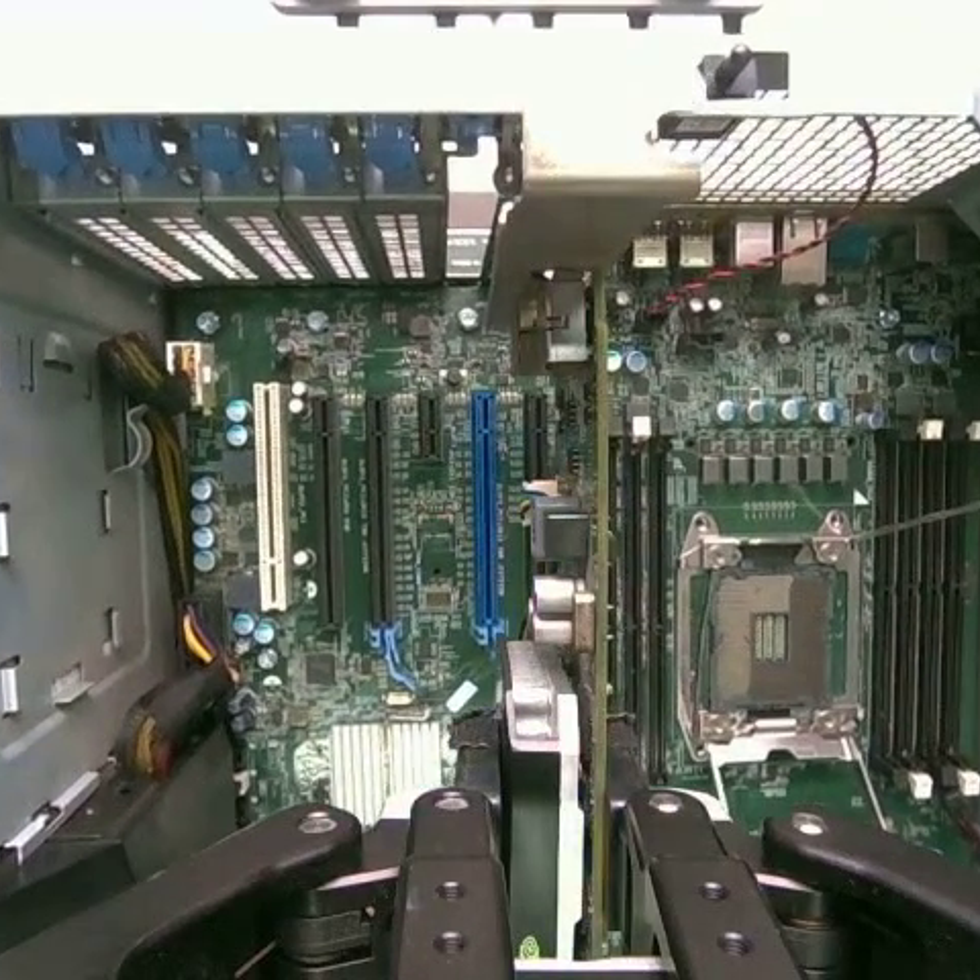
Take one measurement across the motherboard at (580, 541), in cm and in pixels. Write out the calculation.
Actual span ~ 31.1 cm
Opposite edges: (192, 541), (970, 541)
Span in pixels = 970 - 192 = 778 px
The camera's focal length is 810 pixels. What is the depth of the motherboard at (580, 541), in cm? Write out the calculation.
Distance = focal length * actual span / span in pixels = 810 * 31.1 / 778 = 32.4 cm
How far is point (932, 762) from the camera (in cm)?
32.6
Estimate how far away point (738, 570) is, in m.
0.324
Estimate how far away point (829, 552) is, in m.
0.324
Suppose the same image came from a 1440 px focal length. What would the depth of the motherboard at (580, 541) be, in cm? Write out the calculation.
Distance = focal length * actual span / span in pixels = 1440 * 31.1 / 778 = 57.6 cm
